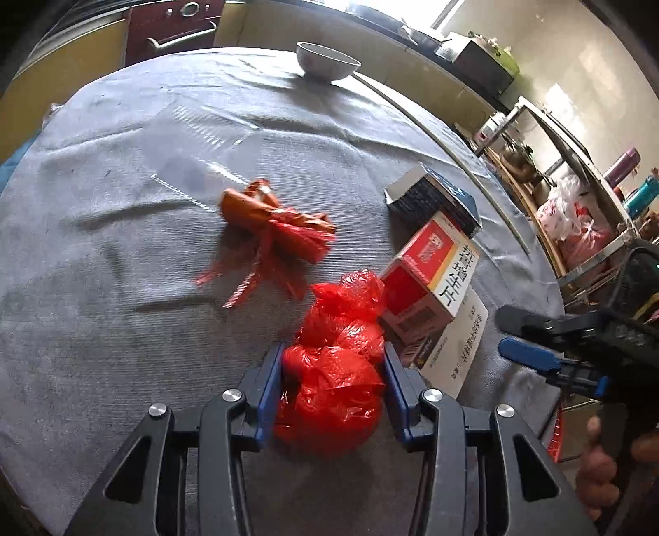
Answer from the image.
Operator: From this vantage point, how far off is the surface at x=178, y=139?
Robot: roughly 165 mm
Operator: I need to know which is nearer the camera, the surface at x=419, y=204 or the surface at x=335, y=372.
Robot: the surface at x=335, y=372
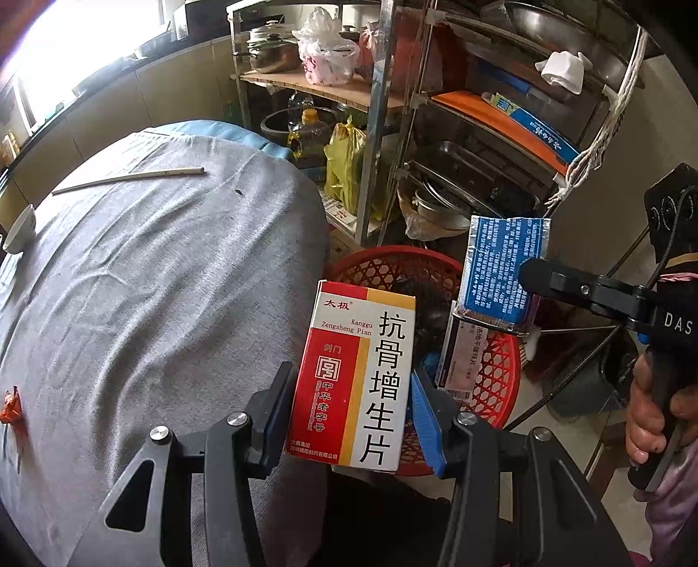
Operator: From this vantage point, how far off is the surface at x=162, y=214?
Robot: roughly 244 mm
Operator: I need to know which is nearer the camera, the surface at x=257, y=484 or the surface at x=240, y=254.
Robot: the surface at x=257, y=484
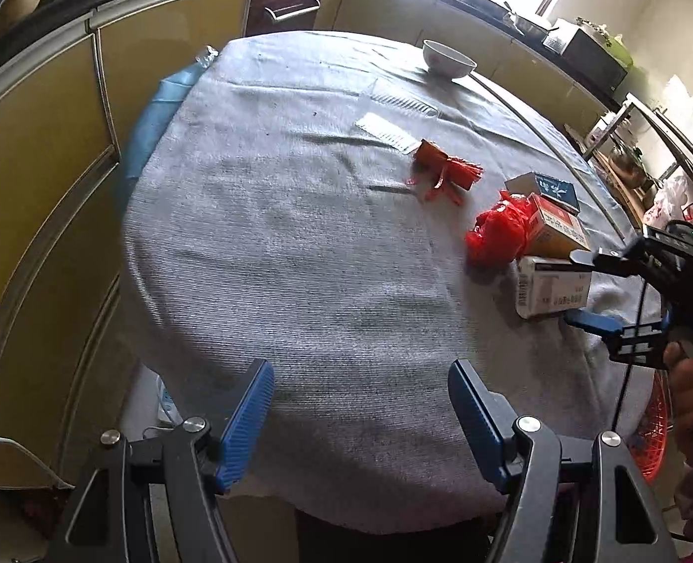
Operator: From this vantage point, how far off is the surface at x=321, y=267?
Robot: roughly 204 mm
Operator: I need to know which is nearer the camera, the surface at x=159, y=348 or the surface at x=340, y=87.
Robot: the surface at x=159, y=348
